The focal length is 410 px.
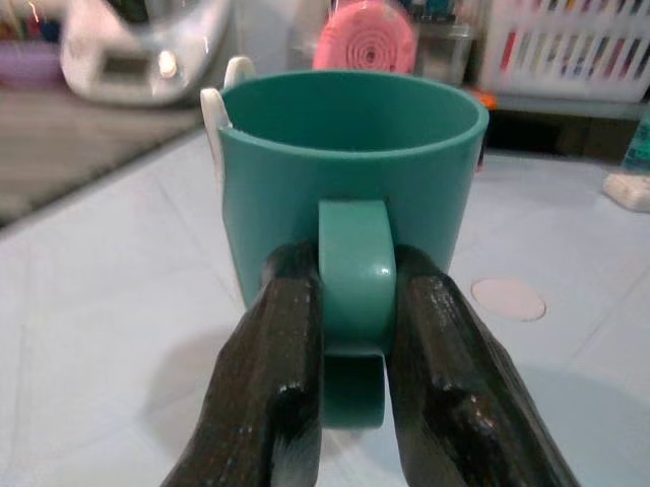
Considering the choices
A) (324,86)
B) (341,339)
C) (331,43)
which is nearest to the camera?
(341,339)

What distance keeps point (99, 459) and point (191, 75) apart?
0.658m

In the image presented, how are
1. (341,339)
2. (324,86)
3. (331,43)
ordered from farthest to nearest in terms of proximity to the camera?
(331,43), (324,86), (341,339)

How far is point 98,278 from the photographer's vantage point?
0.927 ft

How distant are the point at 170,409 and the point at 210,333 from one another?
0.053m

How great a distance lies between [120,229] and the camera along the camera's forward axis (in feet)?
1.150

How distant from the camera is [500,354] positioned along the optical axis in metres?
0.065

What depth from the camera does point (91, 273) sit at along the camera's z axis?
28.8cm

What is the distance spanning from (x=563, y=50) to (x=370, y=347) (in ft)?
1.976

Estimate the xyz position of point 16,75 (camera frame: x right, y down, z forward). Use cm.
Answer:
(-64.0, -33.8, 85.5)

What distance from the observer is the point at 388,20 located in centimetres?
51.8

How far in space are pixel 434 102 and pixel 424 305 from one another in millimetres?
102

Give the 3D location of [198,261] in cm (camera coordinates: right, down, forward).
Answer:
(-9.4, 1.7, 30.7)

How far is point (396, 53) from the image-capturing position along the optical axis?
1.755 ft

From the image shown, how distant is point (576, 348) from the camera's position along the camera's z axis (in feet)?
0.777

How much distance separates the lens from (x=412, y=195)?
0.313 feet

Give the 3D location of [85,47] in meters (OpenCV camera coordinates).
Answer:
(-0.439, -0.352, 0.754)

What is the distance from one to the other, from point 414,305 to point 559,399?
182mm

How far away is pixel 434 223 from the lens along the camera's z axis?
109 millimetres

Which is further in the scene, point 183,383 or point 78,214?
point 78,214

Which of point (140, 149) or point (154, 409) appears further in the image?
point (140, 149)

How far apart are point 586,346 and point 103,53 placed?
2.789 ft

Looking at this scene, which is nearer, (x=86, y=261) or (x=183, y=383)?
(x=183, y=383)
